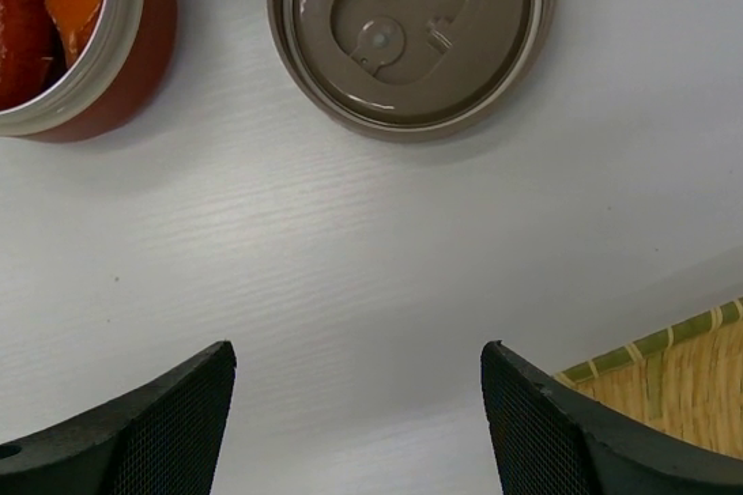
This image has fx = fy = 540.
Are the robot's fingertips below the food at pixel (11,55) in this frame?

Yes.

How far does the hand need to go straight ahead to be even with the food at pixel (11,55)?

Roughly 5.1 inches.

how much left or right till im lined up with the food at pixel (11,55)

Looks like 5.5 inches left.

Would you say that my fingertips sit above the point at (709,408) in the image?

Yes.

